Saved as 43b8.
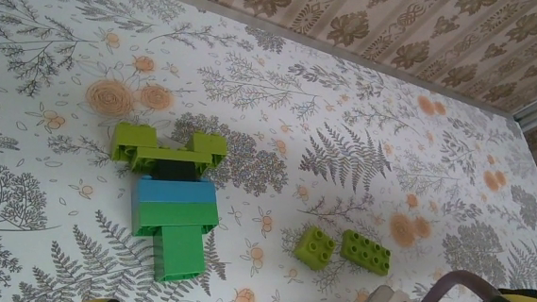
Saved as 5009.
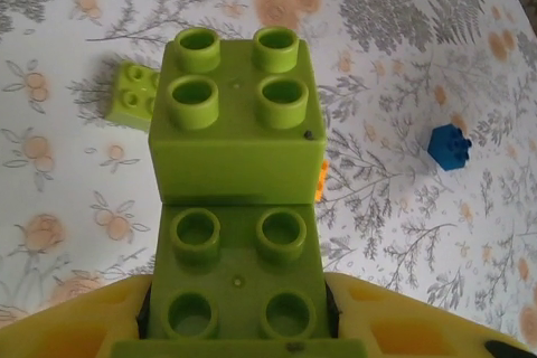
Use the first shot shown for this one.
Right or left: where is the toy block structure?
right
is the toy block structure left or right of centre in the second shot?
left
